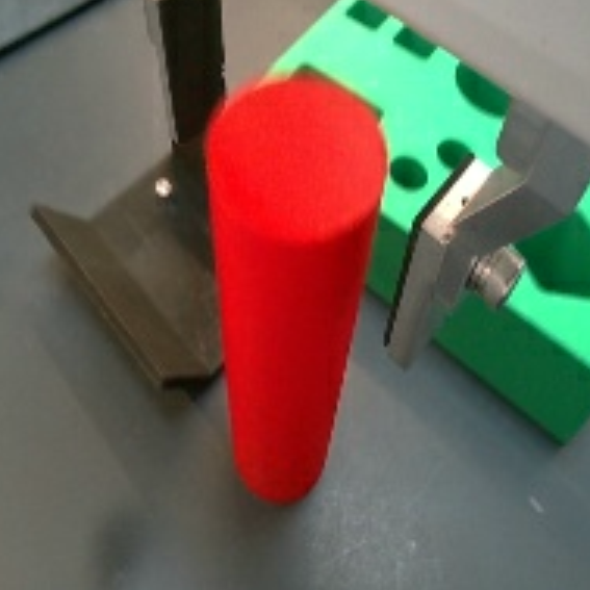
* **farther object (the point at (316, 54) | the point at (273, 550)):** The point at (316, 54).
* **camera range to the point at (26, 151):** 13.3 in.
* **camera-to-point at (304, 270) distance:** 5.1 in.
* **the point at (182, 351) farther than the point at (298, 179) by:** 5.1 in.
* **the point at (547, 235) distance from lens:** 11.3 in.
